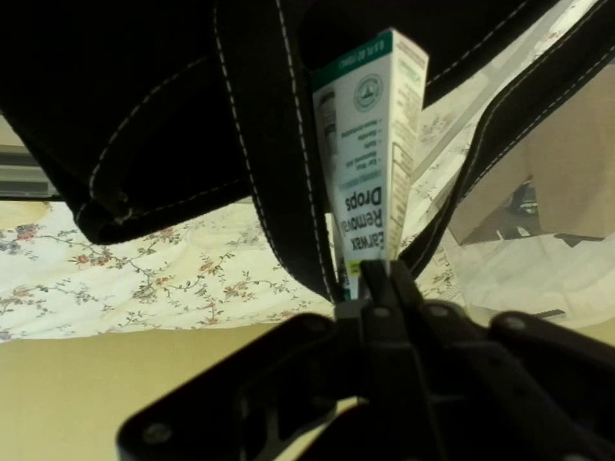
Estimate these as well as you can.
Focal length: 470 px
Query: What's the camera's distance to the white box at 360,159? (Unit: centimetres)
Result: 16.5 centimetres or so.
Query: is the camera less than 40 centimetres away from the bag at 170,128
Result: yes
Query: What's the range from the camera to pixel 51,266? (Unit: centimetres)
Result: Looks like 64.0 centimetres.
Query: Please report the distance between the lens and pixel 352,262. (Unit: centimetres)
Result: About 17.2 centimetres from the camera.
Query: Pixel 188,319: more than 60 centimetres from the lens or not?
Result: yes
